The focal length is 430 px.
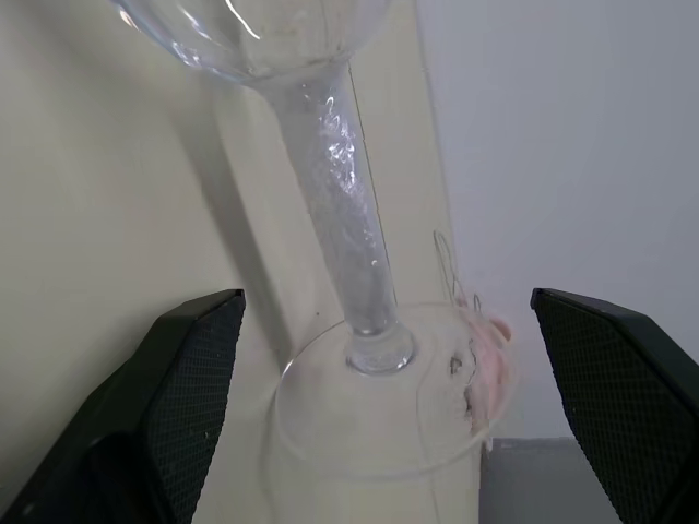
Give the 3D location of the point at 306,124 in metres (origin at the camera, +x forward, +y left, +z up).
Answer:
(0.101, 0.009, 0.032)

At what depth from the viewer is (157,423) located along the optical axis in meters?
0.059

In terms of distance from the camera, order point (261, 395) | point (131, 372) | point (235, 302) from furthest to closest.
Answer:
point (261, 395) > point (235, 302) > point (131, 372)

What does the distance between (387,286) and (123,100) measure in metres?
0.078

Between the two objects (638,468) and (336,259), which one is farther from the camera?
(336,259)

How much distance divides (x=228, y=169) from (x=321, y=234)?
0.035 metres

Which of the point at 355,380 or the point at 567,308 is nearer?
the point at 567,308

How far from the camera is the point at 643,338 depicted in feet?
0.223

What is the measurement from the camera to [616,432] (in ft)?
0.231

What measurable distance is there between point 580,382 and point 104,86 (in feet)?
0.360

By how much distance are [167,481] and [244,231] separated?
7.6 centimetres

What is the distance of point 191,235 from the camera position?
0.105 m

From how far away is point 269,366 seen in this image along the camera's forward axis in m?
0.135

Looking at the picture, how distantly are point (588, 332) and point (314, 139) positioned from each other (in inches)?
2.80

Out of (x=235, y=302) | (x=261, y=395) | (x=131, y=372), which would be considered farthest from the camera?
(x=261, y=395)

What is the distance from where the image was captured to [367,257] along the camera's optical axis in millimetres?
107

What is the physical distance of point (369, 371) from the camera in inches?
5.12

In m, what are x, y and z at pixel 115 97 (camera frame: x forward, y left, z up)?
(0.086, 0.047, 0.033)

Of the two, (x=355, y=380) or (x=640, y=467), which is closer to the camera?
(x=640, y=467)

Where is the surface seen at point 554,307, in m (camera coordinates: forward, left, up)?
(0.092, -0.045, -0.010)

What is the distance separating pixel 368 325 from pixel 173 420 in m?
0.068

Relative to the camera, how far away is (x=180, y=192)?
10.2 cm

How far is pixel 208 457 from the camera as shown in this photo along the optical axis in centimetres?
7.8
